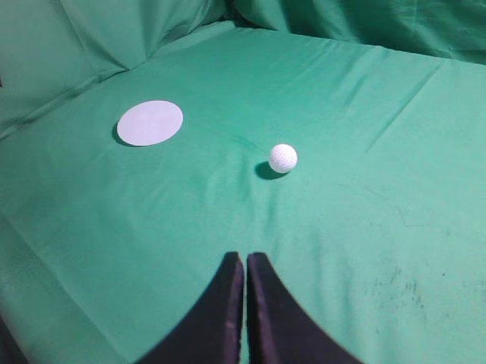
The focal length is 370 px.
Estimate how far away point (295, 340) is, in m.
0.07
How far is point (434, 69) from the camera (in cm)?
65.1
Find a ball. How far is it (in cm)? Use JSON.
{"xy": [282, 158], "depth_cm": 51.1}
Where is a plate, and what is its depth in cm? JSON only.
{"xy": [151, 122], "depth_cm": 68.9}
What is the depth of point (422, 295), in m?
0.37
